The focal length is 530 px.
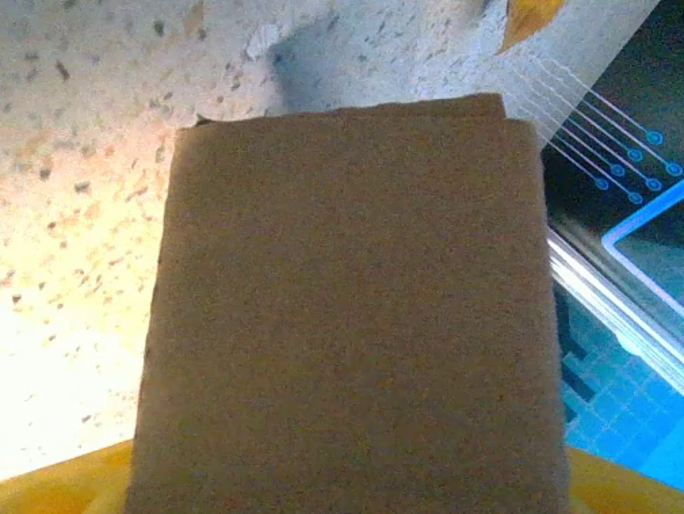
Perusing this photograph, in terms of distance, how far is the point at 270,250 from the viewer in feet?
0.214

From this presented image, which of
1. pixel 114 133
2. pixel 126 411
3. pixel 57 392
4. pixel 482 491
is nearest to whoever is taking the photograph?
pixel 482 491

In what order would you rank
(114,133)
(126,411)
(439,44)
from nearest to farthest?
(114,133) → (439,44) → (126,411)

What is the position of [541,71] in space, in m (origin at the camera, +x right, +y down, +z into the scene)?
(0.114, -0.106, 0.308)

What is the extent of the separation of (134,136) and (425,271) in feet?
0.180

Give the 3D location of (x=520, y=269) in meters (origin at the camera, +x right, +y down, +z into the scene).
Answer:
(0.021, 0.001, 0.064)

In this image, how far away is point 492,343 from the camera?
0.204 ft

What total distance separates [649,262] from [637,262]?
0.019 metres

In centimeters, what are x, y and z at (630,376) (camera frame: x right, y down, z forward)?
(42.7, 17.7, 79.1)

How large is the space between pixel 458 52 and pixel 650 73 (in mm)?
448

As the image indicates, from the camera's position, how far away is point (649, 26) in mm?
492

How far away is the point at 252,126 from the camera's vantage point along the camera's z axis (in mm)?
70

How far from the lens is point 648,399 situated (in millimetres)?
782

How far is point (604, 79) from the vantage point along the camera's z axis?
22.35 inches

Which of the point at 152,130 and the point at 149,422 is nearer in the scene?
the point at 149,422

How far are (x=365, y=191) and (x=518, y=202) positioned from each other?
0.062ft

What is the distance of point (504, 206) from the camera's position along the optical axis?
66 millimetres

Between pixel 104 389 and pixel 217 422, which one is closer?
pixel 217 422

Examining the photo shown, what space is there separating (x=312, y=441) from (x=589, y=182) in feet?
2.359

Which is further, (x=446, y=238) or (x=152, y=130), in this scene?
(x=152, y=130)

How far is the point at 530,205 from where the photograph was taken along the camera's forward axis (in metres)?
0.066

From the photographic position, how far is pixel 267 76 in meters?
0.104

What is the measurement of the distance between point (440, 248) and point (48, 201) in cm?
6.2
